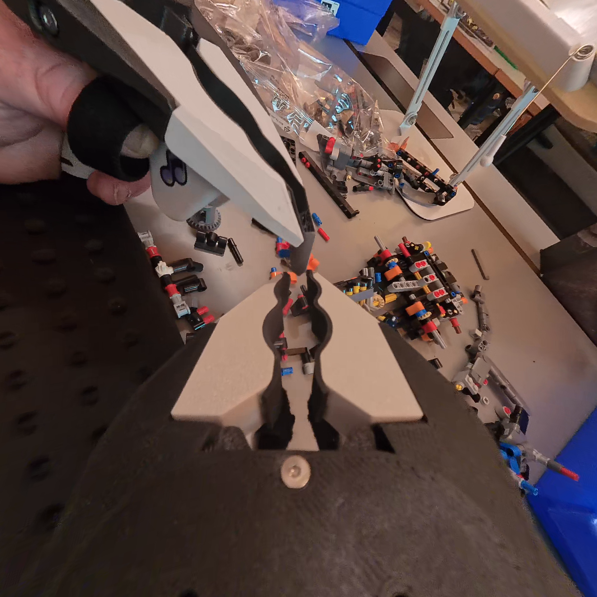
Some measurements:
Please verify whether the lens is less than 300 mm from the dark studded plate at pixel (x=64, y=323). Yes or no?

Yes.

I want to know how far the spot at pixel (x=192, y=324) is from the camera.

Approx. 172 mm.

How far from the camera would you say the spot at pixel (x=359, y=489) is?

Approx. 47 mm.

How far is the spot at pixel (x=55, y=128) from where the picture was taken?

Approx. 132 mm.

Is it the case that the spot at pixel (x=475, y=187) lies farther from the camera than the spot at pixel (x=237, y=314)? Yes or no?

Yes.

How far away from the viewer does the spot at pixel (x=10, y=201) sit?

Approx. 151 mm.

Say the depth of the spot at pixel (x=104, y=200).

Approx. 140 mm.

